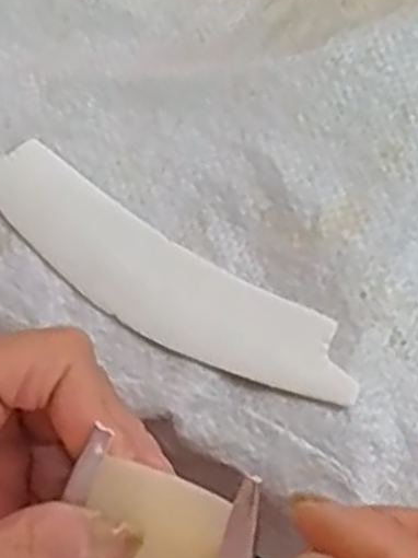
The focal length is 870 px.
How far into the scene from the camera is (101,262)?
0.307 m

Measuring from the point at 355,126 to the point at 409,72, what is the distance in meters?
0.030

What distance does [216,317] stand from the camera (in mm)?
301

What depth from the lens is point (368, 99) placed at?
1.068 feet

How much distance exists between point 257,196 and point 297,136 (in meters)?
0.027

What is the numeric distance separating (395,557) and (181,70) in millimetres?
203

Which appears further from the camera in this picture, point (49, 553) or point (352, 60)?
point (352, 60)

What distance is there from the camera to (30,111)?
32.2 cm

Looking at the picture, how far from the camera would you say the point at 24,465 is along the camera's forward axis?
239 millimetres

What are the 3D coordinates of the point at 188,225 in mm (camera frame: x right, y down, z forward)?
(-8, -19, 315)

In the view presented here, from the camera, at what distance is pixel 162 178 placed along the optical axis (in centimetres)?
31.9

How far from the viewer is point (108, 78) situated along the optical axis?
329mm

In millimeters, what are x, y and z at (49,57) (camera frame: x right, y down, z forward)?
(-62, -86, 329)

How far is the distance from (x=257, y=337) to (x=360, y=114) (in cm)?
9.3

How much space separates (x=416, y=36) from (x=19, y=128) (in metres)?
0.153

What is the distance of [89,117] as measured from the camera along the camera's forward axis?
12.74 inches

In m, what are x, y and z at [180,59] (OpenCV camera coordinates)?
(-0.011, -0.085, 0.333)

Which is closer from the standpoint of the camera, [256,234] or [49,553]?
[49,553]

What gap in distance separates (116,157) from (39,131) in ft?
0.100

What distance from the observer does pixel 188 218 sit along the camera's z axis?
31.7 centimetres
